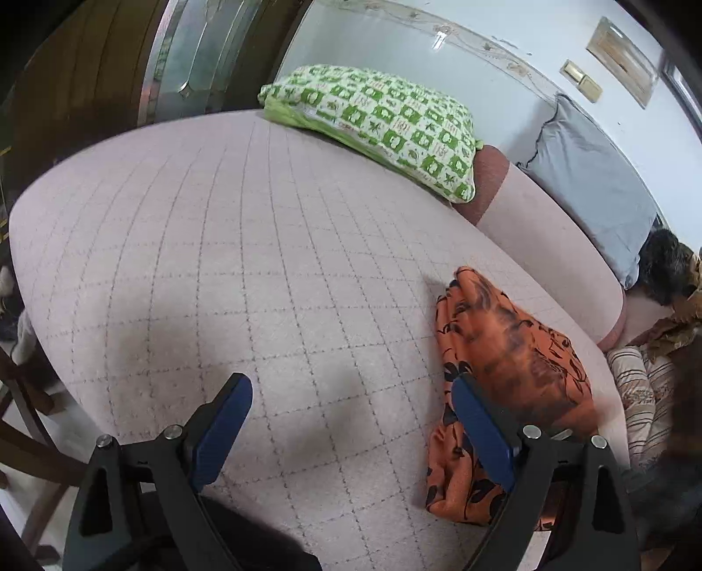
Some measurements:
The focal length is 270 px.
| camera-to-bed seen at (263, 264) distance (meters) | 0.216 |
